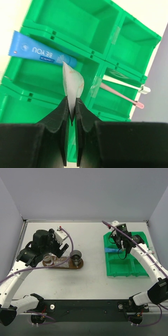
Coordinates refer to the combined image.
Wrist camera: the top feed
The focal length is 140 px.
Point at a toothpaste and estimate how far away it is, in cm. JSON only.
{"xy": [42, 54], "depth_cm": 27.8}
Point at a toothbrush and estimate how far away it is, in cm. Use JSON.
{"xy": [117, 92], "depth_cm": 38.7}
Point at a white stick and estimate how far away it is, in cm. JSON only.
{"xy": [123, 84], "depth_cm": 38.8}
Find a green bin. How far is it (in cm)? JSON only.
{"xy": [79, 19], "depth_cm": 34.5}
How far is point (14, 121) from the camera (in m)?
0.324
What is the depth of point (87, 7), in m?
0.329
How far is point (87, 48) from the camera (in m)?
0.285
